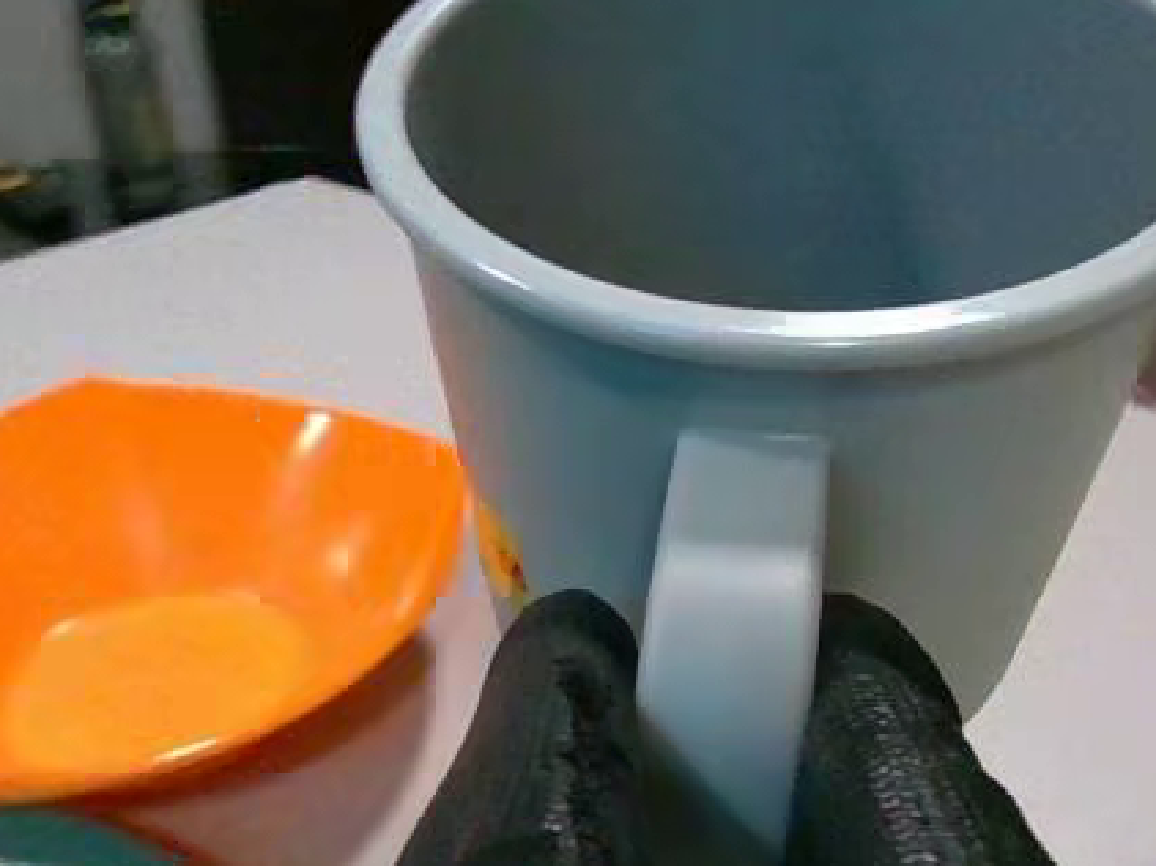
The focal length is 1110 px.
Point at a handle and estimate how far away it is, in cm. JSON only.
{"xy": [730, 637], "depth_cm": 7.4}
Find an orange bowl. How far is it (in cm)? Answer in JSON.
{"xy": [97, 593], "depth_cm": 34.8}
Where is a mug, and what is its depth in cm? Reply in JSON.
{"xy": [803, 204], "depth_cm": 15.4}
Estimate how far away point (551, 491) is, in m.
0.107
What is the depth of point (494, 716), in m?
0.072
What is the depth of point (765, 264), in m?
0.163
